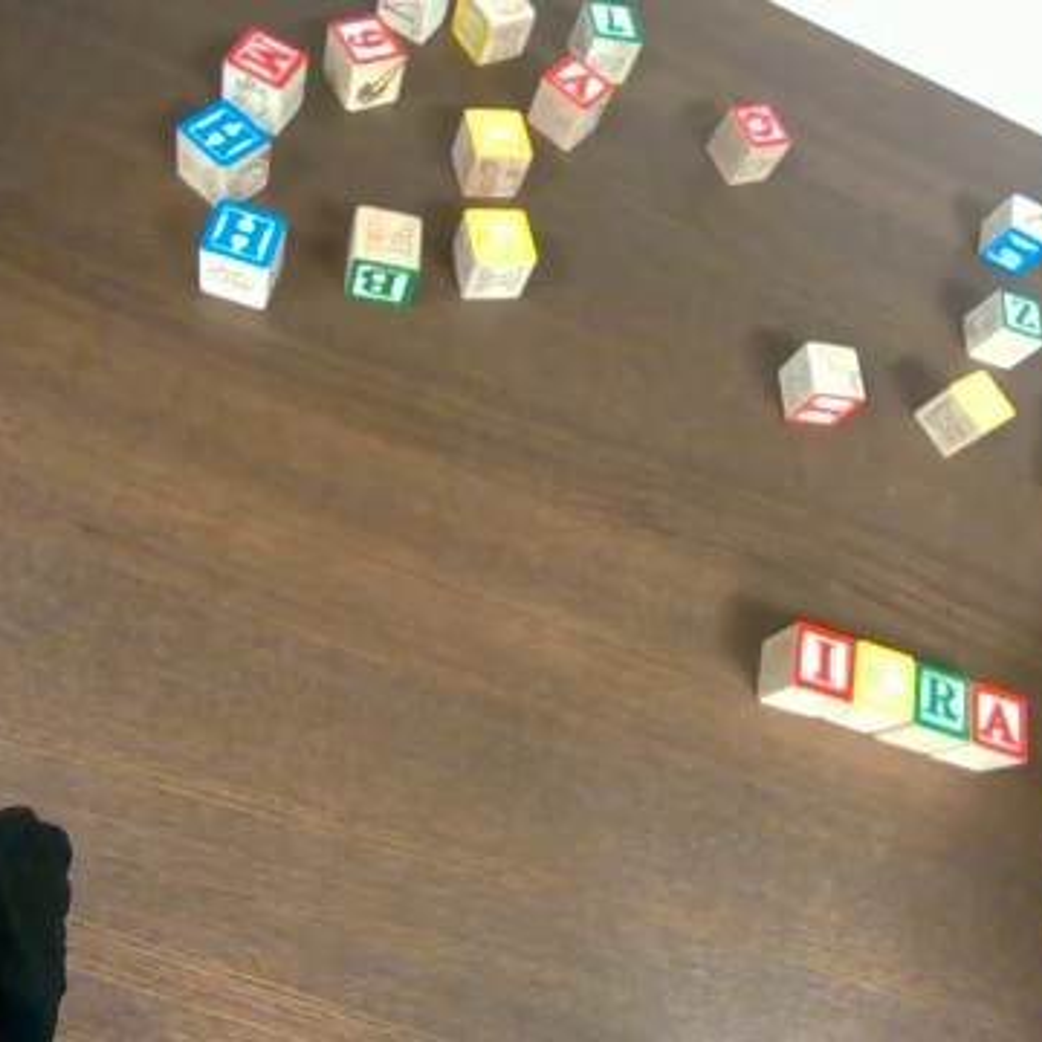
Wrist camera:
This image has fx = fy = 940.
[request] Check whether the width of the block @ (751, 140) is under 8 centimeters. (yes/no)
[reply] yes
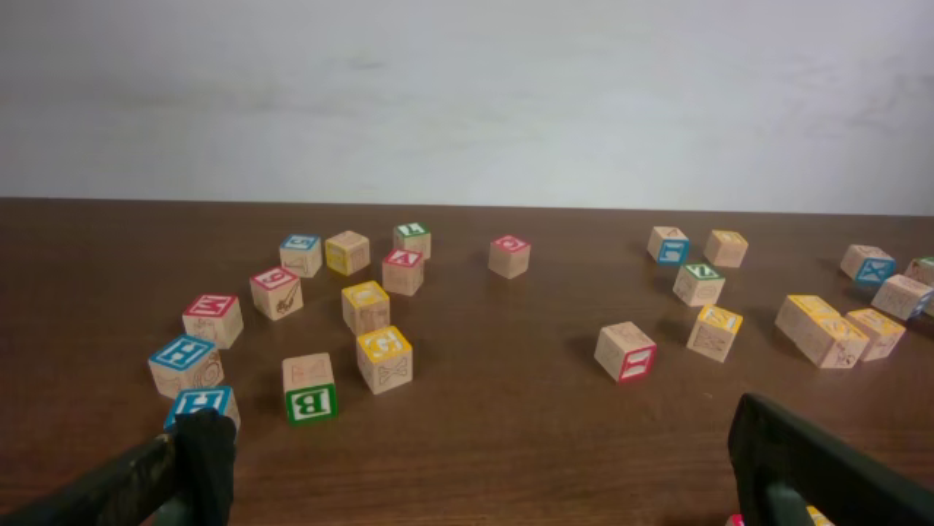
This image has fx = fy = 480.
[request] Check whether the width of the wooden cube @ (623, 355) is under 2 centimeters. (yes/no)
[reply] no
